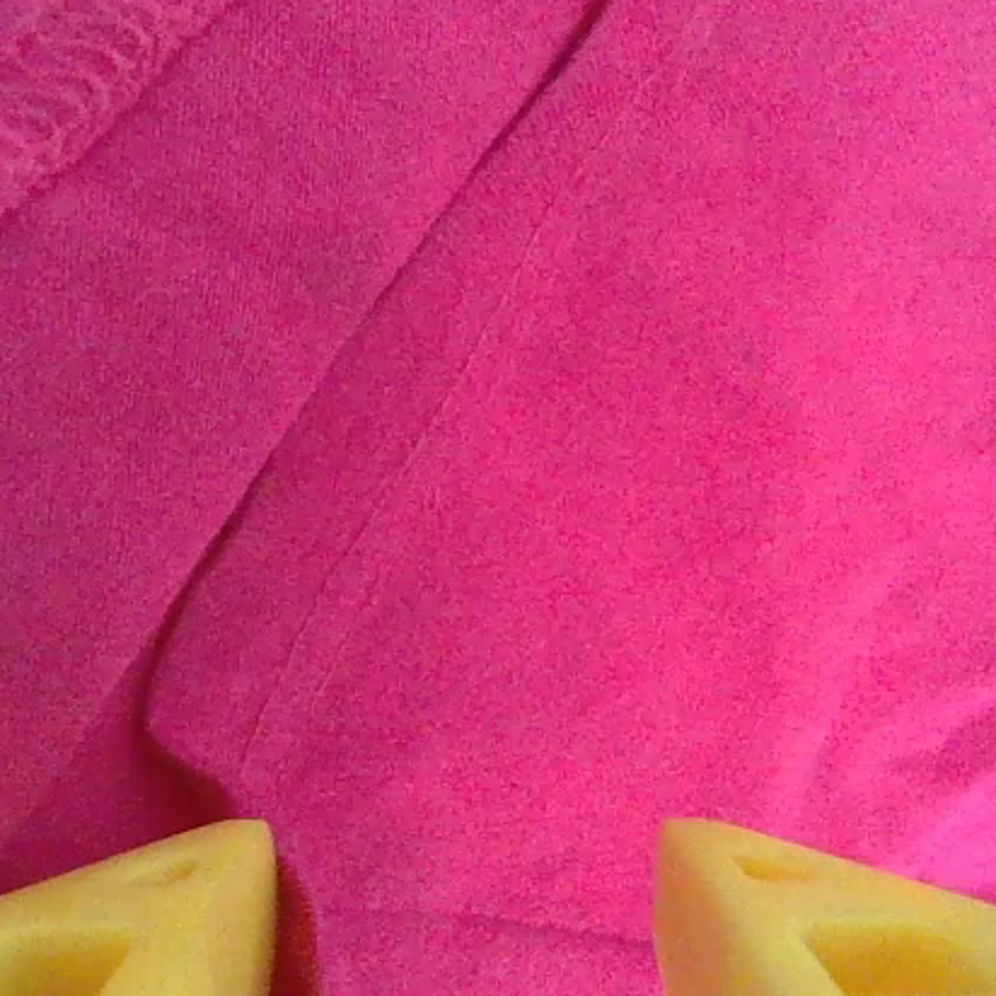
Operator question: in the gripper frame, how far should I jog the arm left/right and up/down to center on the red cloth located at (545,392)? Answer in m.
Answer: right: 0.009 m and up: 0.037 m
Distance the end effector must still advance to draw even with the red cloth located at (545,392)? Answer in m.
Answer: roughly 0.036 m
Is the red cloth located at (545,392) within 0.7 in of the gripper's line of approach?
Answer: nope
